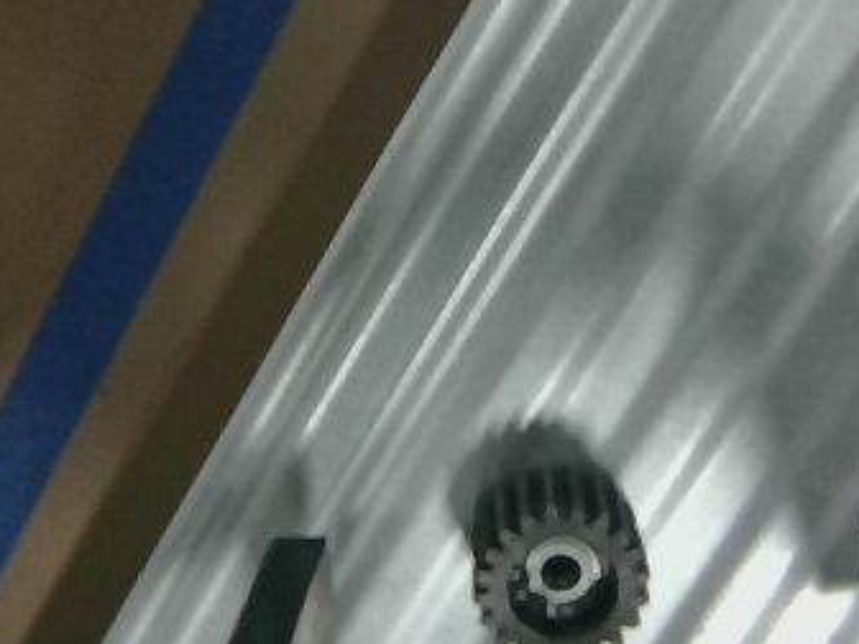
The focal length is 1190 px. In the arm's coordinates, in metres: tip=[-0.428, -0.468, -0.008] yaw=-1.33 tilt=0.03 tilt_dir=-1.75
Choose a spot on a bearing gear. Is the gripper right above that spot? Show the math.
Bearing gear: at (563, 573)
Where the gripper would land: (597, 589)
Gap right in the picture ≈ -0.005 m
Gap up in the picture ≈ 0.007 m
Picture right, in the arm's axes = (cos(yaw), sin(yaw)) = (cos(-1.33), sin(-1.33)) = (0.238, -0.971)
Picture up, in the arm's axes = (-sin(yaw), cos(yaw)) = (0.971, 0.238)
Move = gap right · picture right + gap up · picture up = -0.005 · (0.238, -0.971) + 0.007 · (0.971, 0.238) = (0.006, 0.007) m
New position = tip + move = (-0.428, -0.468) + (0.006, 0.007) = (-0.422, -0.461) m
Length of the move = √(0.006² + 0.007²) = 0.009 m
Lined up (within 0.02 m)? 0.009 < 0.02, so yes
